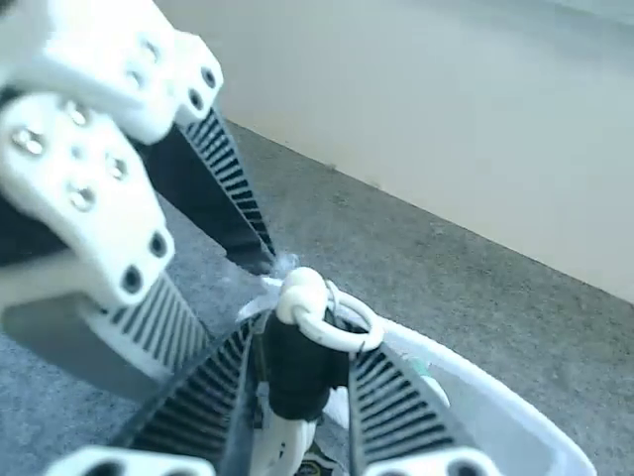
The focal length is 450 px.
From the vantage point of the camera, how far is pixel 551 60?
0.41m

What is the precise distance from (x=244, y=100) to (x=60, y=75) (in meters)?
0.58

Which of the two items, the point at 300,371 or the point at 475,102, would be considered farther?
the point at 475,102

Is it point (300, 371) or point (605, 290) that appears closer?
point (300, 371)

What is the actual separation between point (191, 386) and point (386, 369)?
4.2 cm

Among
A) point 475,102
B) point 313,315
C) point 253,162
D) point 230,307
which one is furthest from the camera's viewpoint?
point 253,162

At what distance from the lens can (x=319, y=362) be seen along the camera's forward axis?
0.11 m

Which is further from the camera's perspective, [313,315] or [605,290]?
[605,290]

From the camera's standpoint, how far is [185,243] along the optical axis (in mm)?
407

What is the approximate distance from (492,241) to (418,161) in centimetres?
12.8

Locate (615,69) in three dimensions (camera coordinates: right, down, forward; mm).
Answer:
(250, -147, 390)

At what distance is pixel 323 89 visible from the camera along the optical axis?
0.55 meters

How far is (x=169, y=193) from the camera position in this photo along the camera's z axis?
136mm

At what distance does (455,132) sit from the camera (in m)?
0.49

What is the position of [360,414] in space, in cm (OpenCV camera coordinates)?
(0.6, 3.5, 8.8)

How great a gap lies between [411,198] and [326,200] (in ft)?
0.36

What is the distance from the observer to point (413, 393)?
9.1 cm

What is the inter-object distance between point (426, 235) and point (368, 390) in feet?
1.39

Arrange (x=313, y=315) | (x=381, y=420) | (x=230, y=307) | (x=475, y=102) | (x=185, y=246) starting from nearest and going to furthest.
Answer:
(x=381, y=420) → (x=313, y=315) → (x=230, y=307) → (x=185, y=246) → (x=475, y=102)

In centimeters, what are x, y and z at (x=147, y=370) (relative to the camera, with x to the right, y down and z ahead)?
(-3.9, 2.8, 9.5)

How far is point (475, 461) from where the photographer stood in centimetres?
7.2

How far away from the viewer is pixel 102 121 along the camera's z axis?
77 millimetres

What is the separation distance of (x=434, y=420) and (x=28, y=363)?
0.975 feet
